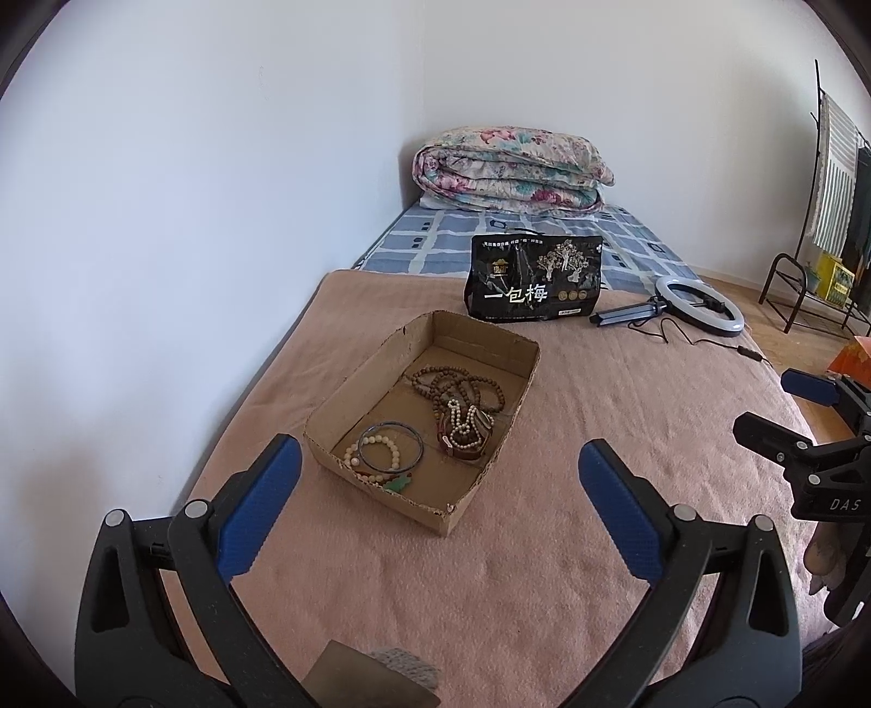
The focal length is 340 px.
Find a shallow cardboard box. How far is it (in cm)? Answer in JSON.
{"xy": [376, 394], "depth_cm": 40.6}
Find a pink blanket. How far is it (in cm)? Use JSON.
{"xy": [515, 603], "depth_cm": 22.1}
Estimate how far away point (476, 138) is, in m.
1.007
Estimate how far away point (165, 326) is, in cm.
28.3
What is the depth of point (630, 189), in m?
1.411
